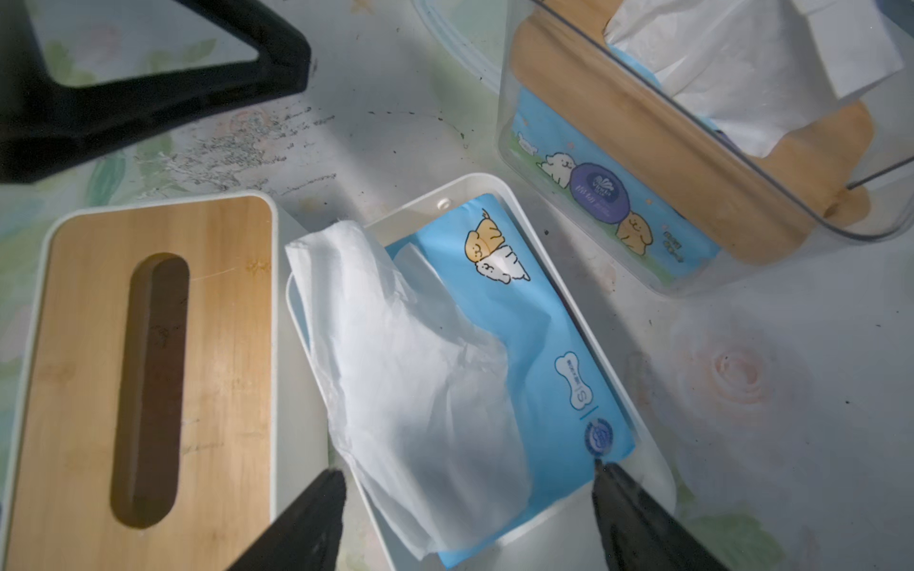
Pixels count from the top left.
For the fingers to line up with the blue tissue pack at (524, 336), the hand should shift 3 cm to the right.
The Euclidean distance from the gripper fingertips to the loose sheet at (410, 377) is 4 cm.
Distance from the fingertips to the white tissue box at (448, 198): 13 cm.
